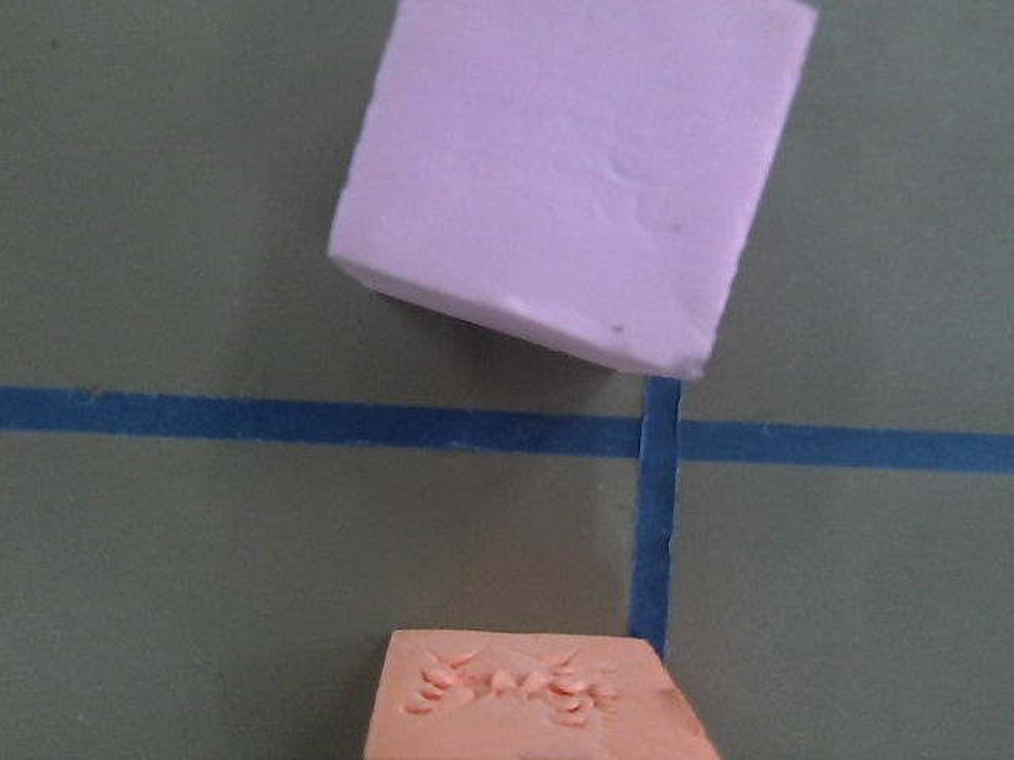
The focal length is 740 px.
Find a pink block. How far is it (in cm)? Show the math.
Location: (561, 165)
Edges: (376, 85), (757, 200)
Apparent size = sqrt((757 - 376)**2 + (200 - 85)**2) = 398 px
Physical size ~ 6.2 cm
Depth = focal length * physical size / apparent size = 740 * 6.2 / 398 = 11.5 cm
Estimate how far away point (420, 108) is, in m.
0.112
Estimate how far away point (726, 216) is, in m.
0.116
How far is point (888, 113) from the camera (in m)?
0.178
